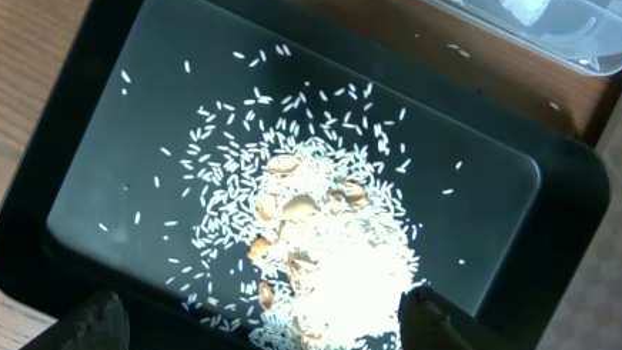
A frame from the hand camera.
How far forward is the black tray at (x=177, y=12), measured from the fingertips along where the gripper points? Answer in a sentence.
The black tray at (x=177, y=12) lies ahead of the gripper tips, along the gripper axis, by 18.9 cm.
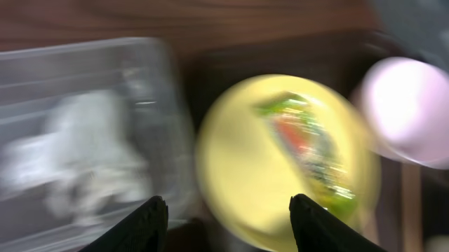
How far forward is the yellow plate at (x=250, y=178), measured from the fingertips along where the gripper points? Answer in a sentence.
The yellow plate at (x=250, y=178) lies ahead of the gripper tips, along the gripper axis, by 12.4 cm.
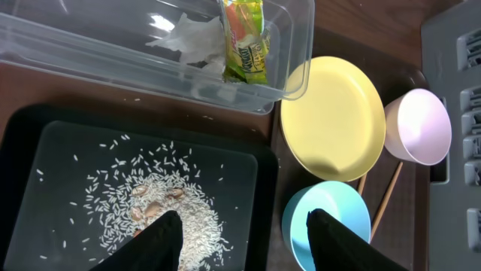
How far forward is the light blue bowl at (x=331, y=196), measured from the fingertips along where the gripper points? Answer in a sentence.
The light blue bowl at (x=331, y=196) lies ahead of the gripper tips, along the gripper axis, by 19.3 cm.
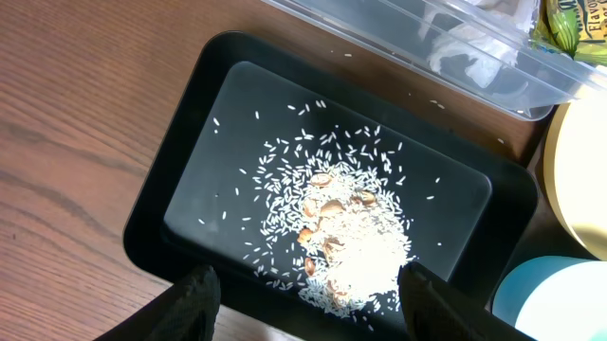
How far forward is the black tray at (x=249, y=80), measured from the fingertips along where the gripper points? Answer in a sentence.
The black tray at (x=249, y=80) lies ahead of the gripper tips, along the gripper axis, by 18.9 cm.
